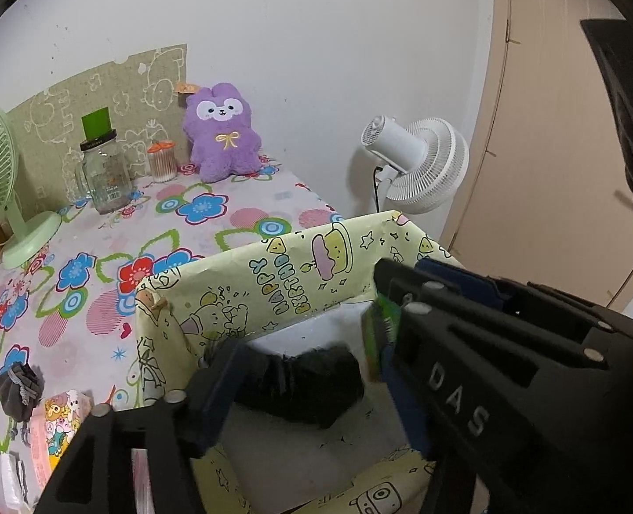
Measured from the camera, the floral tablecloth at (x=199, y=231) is 34 cm away.
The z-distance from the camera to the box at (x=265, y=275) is 17 cm.
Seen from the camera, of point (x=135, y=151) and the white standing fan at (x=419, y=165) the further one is the white standing fan at (x=419, y=165).
